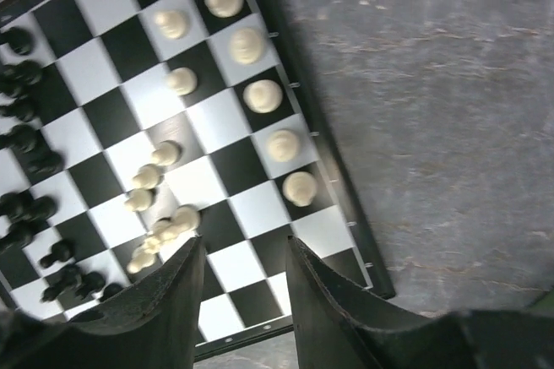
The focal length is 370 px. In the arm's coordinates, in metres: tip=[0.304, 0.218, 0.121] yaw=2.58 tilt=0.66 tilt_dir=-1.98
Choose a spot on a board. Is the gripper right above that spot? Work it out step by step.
Board: at (110, 110)
Spot straight below the gripper: (262, 197)
Offset right in the image ~ -0.099 m
Offset up in the image ~ 0.057 m
Image right, in the arm's axes = (cos(yaw), sin(yaw)) = (cos(2.58), sin(2.58)) = (-0.846, 0.533)
Image up, in the arm's axes = (-sin(yaw), cos(yaw)) = (-0.533, -0.846)
Move = offset right * image right + offset up * image up = -0.099 * (-0.846, 0.533) + 0.057 * (-0.533, -0.846) = (0.053, -0.101) m
New position = tip + move = (0.304, 0.218) + (0.053, -0.101) = (0.357, 0.117) m
Length of the move = sqrt(0.053**2 + (-0.101)**2) = 0.114 m
Lined up (within 0.02 m)? 0.114 >= 0.02, so no
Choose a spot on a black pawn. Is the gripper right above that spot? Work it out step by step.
Black pawn: at (62, 248)
Spot straight below the gripper: (262, 197)
Offset right in the image ~ -0.143 m
Offset up in the image ~ -0.039 m
Image right, in the arm's axes = (cos(yaw), sin(yaw)) = (cos(2.58), sin(2.58)) = (-0.846, 0.533)
Image up, in the arm's axes = (-sin(yaw), cos(yaw)) = (-0.533, -0.846)
Move = offset right * image right + offset up * image up = -0.143 * (-0.846, 0.533) + (-0.039) * (-0.533, -0.846) = (0.142, -0.043) m
New position = tip + move = (0.304, 0.218) + (0.142, -0.043) = (0.446, 0.175) m
Length of the move = sqrt(0.142**2 + (-0.043)**2) = 0.148 m
Lined up (within 0.02 m)? 0.148 >= 0.02, so no
